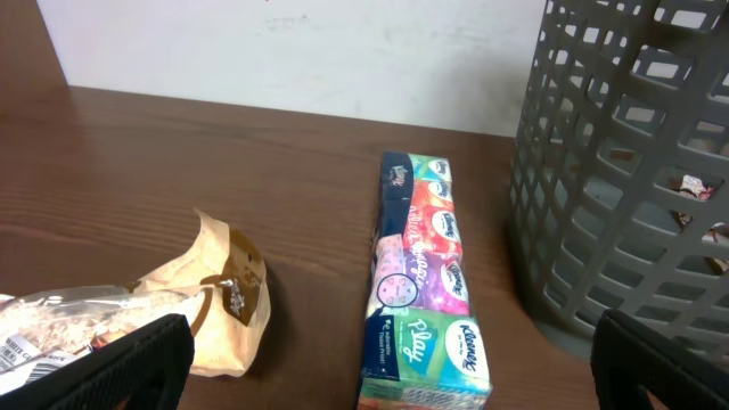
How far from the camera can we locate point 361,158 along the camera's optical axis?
0.508 m

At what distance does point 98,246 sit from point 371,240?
0.251 metres

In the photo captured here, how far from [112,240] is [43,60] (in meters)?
0.460

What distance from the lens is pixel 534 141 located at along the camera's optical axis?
0.309 m

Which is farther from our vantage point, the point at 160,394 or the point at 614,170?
the point at 614,170

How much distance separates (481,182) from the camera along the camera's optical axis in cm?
48.5

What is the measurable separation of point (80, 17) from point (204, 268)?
54.2 centimetres

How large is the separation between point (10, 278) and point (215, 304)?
19.9 centimetres

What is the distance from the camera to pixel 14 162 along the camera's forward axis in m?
0.428

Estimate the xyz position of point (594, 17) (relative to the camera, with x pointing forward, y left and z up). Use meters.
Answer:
(0.214, -0.133, 0.110)

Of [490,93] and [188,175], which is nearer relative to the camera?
[188,175]

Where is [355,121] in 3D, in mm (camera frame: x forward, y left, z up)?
(606, 18, 138)

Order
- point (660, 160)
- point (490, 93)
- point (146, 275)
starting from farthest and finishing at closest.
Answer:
point (490, 93) → point (146, 275) → point (660, 160)

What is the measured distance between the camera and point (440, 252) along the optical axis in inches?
10.78

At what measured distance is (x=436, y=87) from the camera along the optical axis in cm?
57.9

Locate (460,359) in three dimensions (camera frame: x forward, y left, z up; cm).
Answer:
(20.9, -5.3, -8.7)

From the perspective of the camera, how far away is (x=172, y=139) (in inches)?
19.90

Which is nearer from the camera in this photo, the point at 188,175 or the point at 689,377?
the point at 689,377

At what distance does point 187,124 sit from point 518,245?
0.481 meters

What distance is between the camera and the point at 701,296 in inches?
8.13

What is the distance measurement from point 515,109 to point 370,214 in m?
0.336

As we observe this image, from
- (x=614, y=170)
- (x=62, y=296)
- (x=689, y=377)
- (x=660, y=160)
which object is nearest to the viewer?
(x=689, y=377)

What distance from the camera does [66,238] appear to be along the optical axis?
0.335 metres
